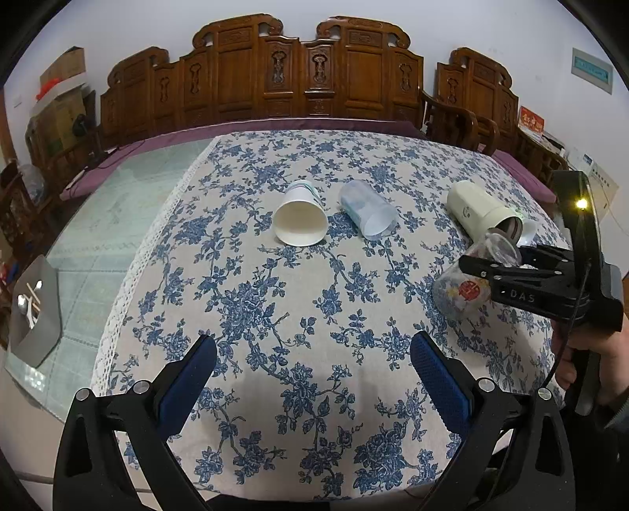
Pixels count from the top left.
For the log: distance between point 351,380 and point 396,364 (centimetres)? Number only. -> 5.0
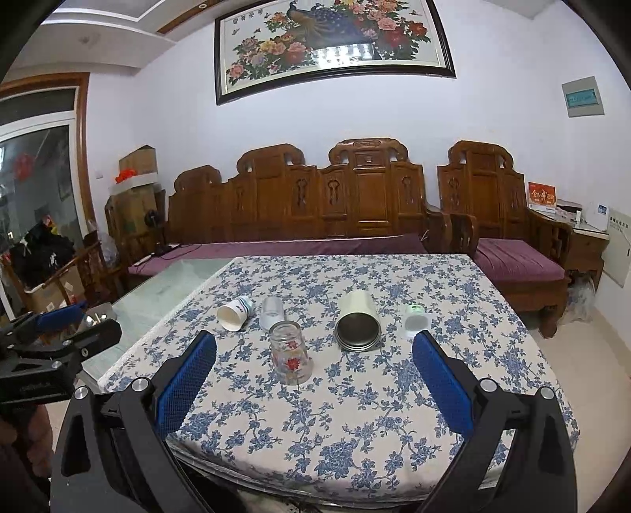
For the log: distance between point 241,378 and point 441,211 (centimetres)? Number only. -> 101.5
